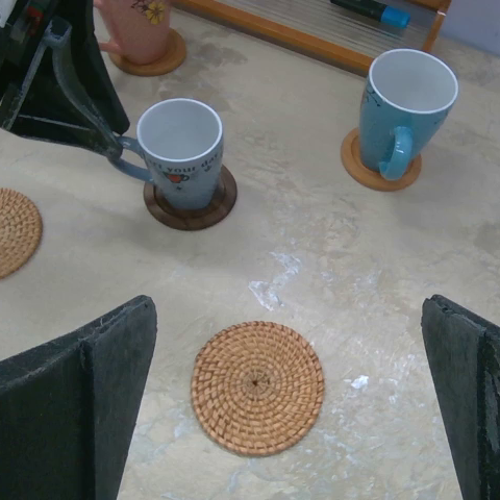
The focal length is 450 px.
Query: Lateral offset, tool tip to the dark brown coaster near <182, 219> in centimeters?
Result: 10 cm to the left
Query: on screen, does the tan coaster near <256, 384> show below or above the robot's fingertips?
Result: below
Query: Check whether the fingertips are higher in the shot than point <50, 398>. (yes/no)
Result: yes
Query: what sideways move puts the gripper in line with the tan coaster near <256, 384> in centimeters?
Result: 3 cm to the left
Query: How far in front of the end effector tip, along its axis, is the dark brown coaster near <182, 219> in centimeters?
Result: approx. 21 cm
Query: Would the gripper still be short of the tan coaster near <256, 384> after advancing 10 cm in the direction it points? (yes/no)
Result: no
